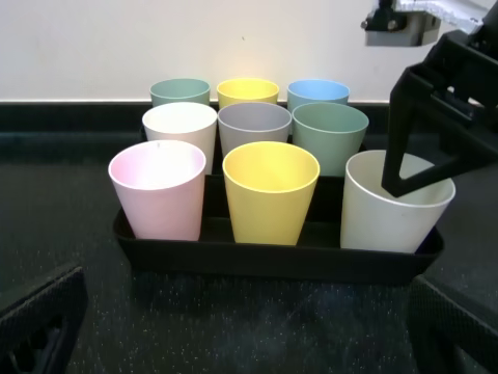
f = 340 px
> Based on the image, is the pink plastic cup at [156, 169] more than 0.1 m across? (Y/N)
N.
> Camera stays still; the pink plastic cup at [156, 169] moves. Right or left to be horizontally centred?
right
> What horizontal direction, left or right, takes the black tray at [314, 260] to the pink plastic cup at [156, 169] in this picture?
left
